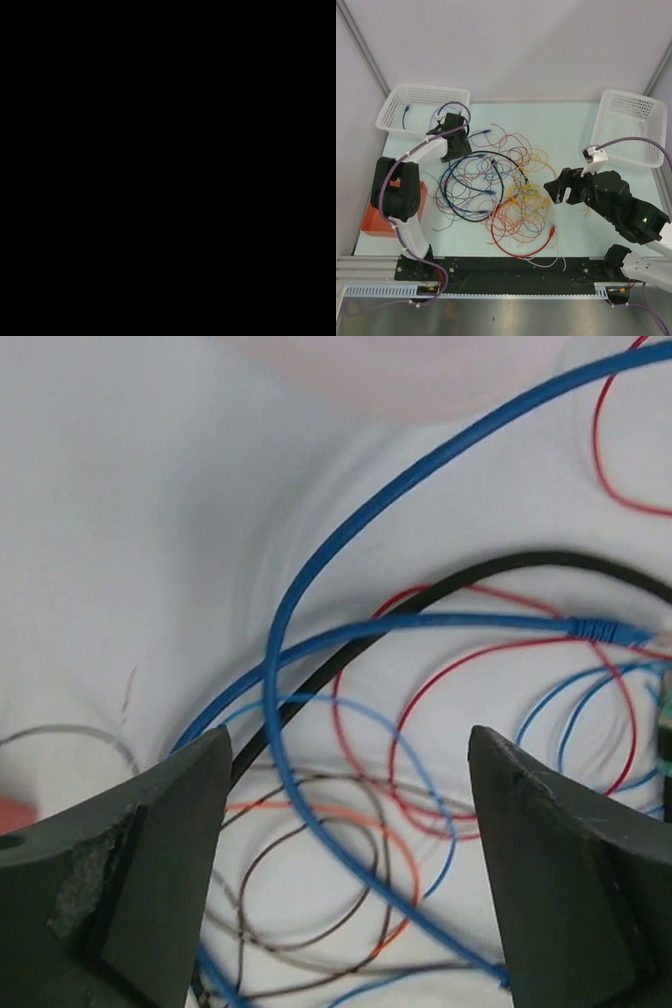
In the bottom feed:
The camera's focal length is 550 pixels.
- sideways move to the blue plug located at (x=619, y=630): Right by 11 centimetres
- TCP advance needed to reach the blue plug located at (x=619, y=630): 7 centimetres
